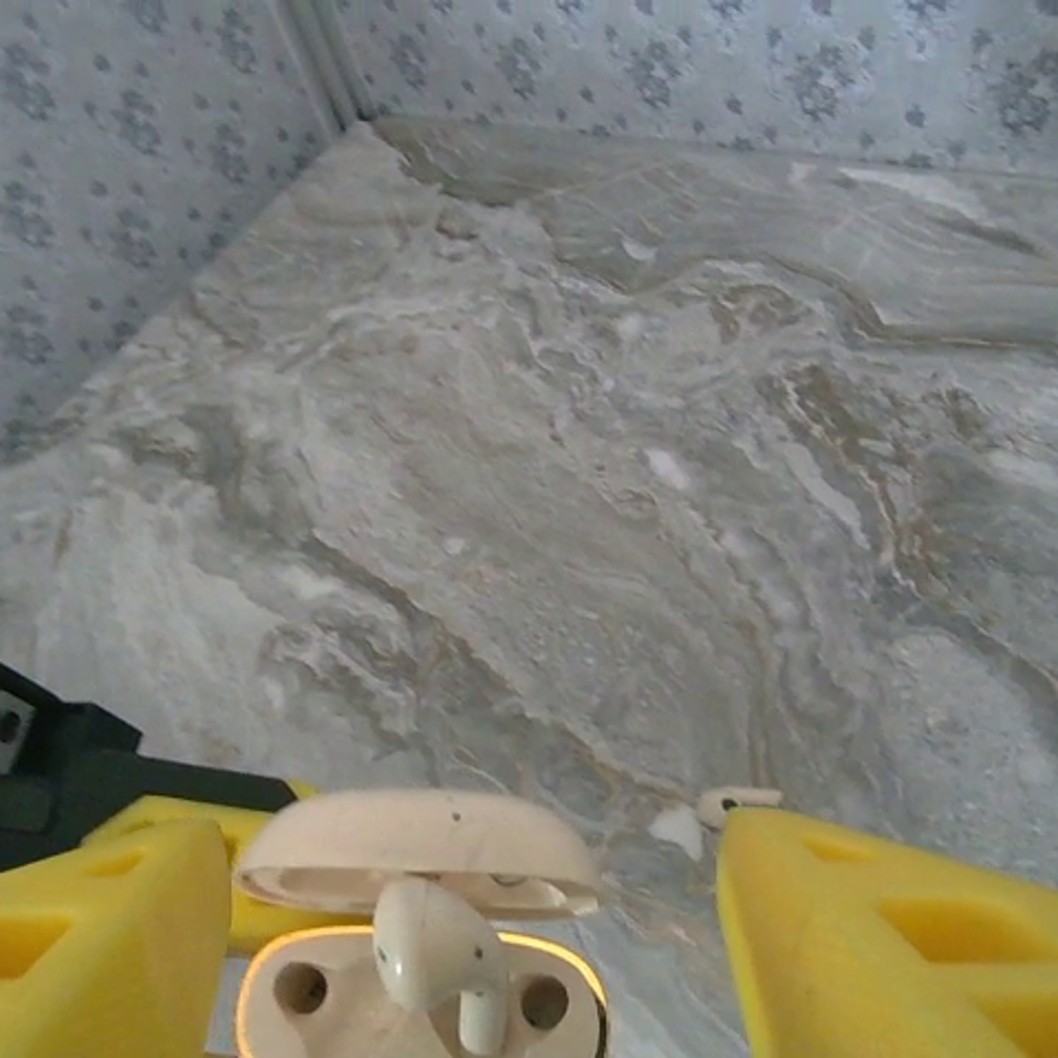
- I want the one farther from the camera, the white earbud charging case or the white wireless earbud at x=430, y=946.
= white earbud charging case
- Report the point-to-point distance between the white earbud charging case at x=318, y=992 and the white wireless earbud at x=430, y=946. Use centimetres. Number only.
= 3.5
